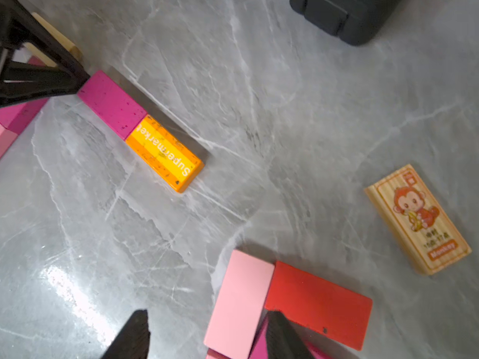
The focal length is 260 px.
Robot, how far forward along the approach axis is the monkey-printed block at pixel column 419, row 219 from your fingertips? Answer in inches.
2.9 in.
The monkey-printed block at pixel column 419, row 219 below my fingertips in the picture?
No.
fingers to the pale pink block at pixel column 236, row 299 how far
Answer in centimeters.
8.1 cm.
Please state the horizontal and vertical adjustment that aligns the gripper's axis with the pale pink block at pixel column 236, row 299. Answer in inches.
Right: 0.7 in, then down: 2.2 in.
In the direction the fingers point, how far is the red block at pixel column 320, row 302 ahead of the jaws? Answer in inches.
2.0 in.
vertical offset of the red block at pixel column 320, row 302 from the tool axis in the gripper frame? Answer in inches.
Down: 2.0 in.
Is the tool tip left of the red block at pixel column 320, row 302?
Yes.
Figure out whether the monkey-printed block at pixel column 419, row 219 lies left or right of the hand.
Right.
